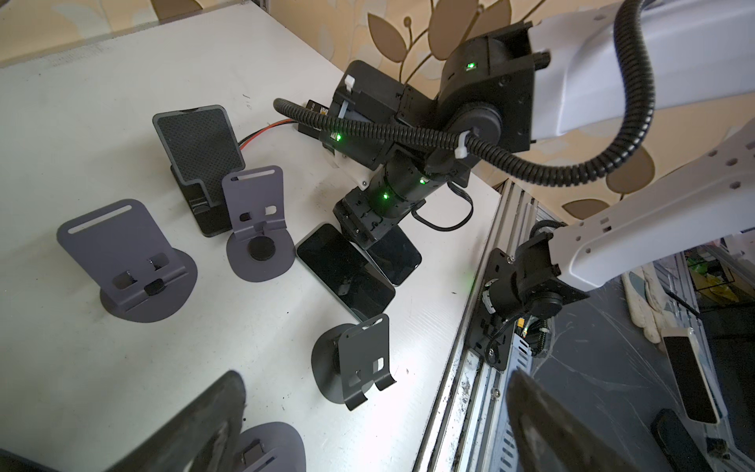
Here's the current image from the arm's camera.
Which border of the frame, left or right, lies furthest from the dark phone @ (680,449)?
left
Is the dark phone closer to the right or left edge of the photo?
right
